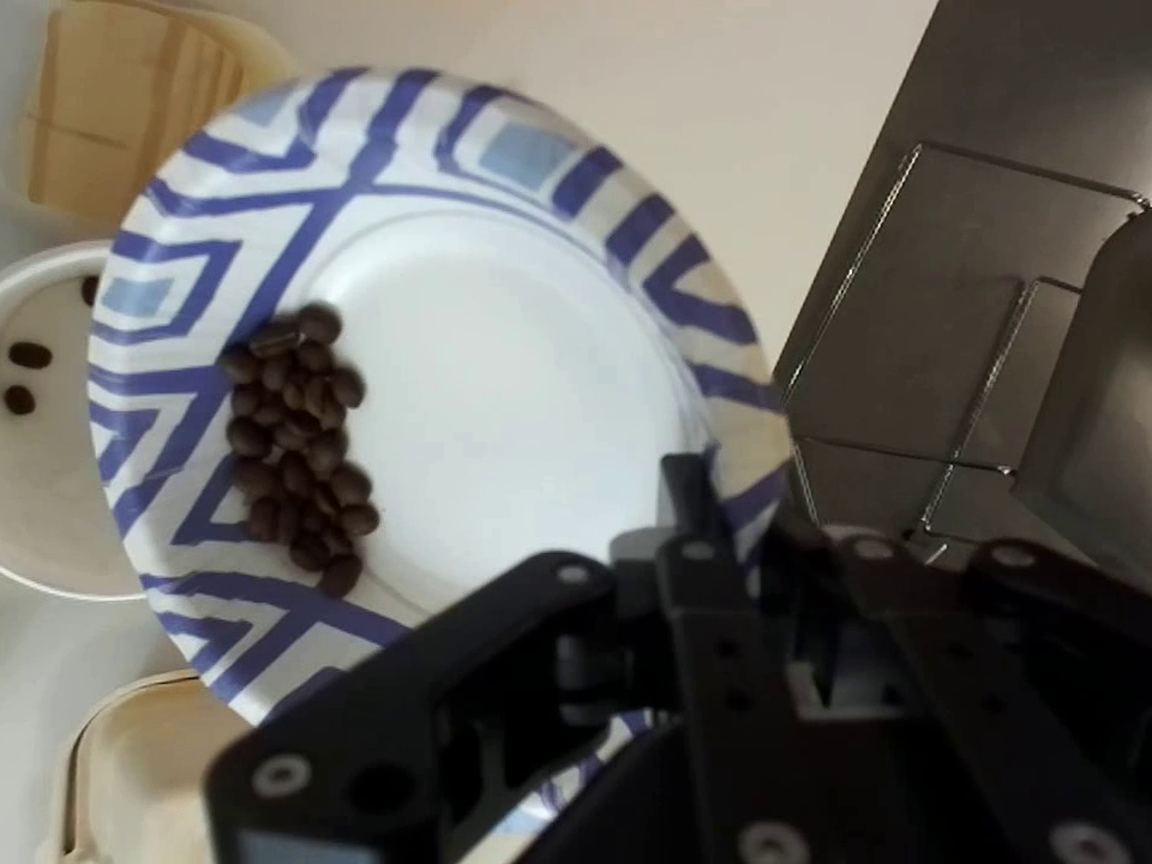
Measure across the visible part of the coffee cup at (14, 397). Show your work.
Physical span ≈ 7.5 cm
Edges: (1, 272), (34, 588)
Span in pixels = sqrt((34 - 1)^2 + (588 - 272)^2) = 318 px
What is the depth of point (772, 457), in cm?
14.2
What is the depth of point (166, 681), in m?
0.304
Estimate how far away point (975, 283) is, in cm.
175.5
